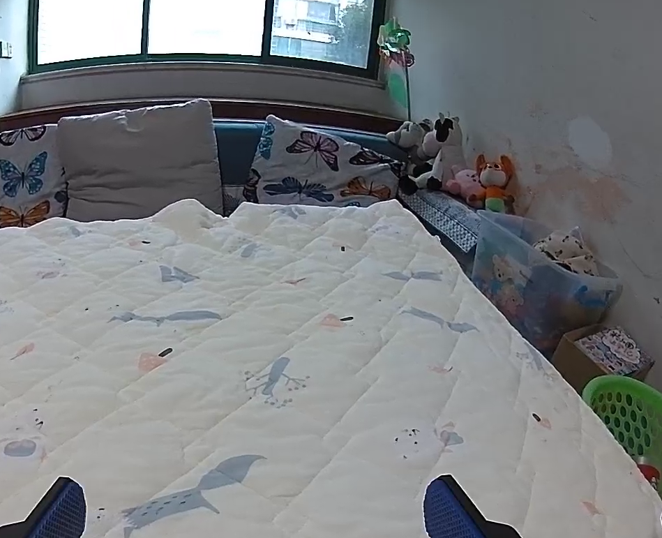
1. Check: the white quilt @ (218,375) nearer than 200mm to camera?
no
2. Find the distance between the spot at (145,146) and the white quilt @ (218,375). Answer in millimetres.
About 1390mm, straight-line.
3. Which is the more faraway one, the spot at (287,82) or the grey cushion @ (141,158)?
That would be the spot at (287,82).
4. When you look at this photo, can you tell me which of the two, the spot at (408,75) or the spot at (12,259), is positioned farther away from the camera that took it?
The spot at (408,75), it's more distant.
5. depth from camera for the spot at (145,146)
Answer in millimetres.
Roughly 1452mm.
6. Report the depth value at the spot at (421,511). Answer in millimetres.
Roughly 234mm from the viewpoint.
